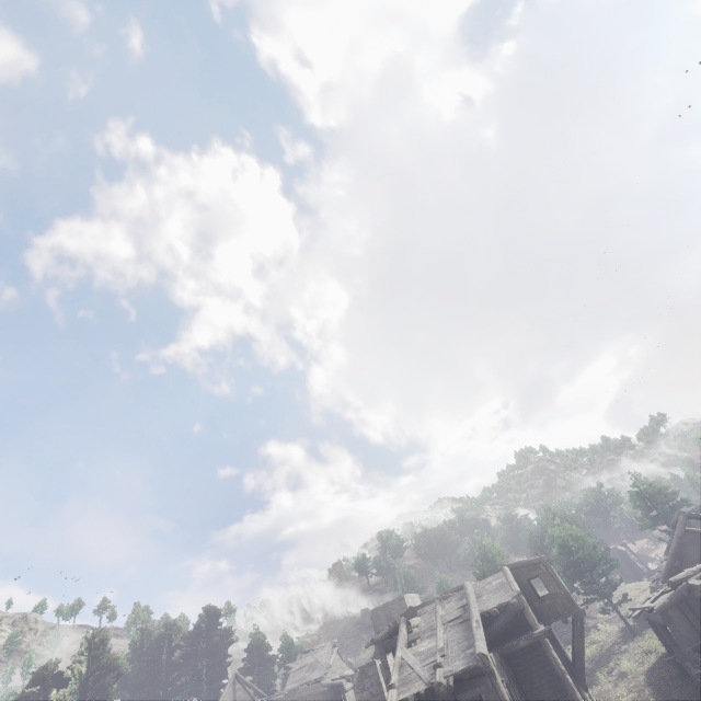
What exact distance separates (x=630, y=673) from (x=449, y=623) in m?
17.0

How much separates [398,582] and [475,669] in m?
43.5

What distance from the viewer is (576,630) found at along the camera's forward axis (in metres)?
18.3

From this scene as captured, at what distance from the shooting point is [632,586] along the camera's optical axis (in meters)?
45.0

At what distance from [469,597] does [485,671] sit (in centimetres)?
409

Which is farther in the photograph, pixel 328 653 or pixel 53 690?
pixel 328 653

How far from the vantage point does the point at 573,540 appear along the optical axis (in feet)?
111

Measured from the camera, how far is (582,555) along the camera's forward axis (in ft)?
108

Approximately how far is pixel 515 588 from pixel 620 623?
91.4 feet

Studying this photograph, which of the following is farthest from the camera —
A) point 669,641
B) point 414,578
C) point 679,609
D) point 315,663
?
point 414,578

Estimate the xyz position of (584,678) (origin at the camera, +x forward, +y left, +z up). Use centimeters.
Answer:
(1733, -1156, -1622)

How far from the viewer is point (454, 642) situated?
1733 centimetres

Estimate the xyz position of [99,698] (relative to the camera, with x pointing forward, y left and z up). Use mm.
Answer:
(33781, 24227, -33517)

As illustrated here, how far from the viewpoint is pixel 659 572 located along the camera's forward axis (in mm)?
26250

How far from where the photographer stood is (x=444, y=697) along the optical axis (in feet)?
50.9

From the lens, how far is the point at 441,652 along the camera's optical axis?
16922 millimetres

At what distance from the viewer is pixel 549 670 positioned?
17891mm

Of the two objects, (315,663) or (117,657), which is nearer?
(117,657)

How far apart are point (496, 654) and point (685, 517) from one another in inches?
744

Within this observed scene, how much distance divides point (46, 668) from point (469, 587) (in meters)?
42.7

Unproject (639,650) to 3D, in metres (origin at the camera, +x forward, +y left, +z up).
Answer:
(26.50, -21.82, -22.65)

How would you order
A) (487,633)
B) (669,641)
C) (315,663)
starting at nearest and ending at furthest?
(487,633)
(669,641)
(315,663)

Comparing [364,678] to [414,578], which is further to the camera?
[414,578]
